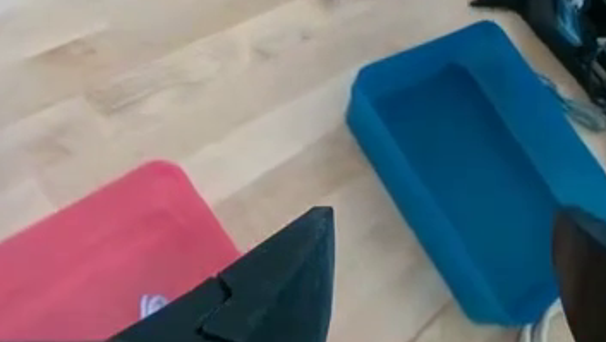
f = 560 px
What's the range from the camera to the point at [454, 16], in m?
Looks like 0.619 m.
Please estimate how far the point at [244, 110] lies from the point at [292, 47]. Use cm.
Straight line: 8.8 cm.
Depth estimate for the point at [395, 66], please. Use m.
The point at [395, 66] sits about 0.511 m away.
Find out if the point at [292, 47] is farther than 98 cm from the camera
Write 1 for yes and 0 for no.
0
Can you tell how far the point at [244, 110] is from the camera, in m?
The depth is 0.514 m.
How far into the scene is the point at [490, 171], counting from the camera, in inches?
Maybe 21.6 in.
